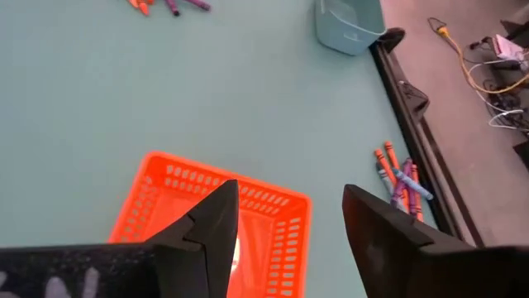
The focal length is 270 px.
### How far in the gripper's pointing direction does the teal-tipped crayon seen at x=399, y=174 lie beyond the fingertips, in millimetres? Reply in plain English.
Counting only the direction the gripper points, the teal-tipped crayon seen at x=399, y=174 is ahead of the jaw tips by 231 mm.

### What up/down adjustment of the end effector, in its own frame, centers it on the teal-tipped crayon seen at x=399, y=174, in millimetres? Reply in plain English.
The up/down offset of the teal-tipped crayon seen at x=399, y=174 from the tool axis, in the end effector's frame, is 102 mm down.

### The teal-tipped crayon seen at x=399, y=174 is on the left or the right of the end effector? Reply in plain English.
In the photo, the teal-tipped crayon seen at x=399, y=174 is found to the right of the gripper.

